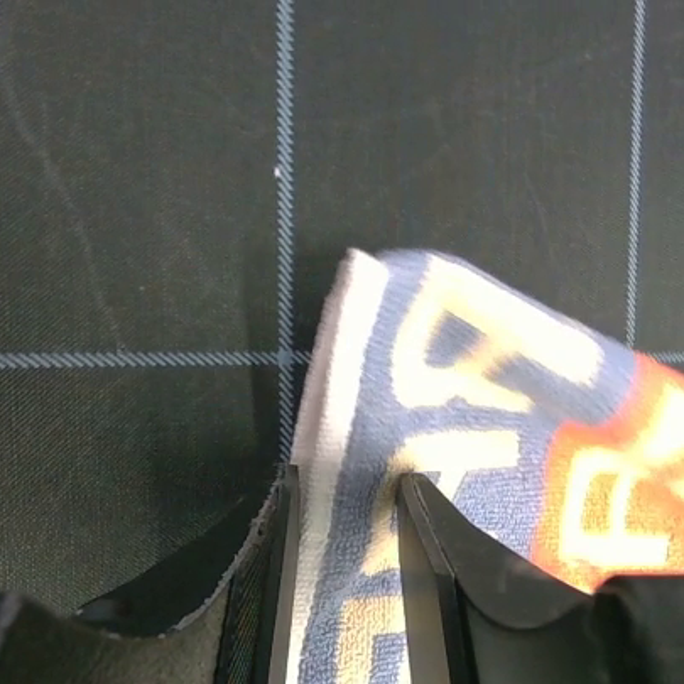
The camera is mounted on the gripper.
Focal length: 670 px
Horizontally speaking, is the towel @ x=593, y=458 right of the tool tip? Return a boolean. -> True
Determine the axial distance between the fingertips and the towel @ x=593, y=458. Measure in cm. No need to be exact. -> The towel @ x=593, y=458: 2 cm.
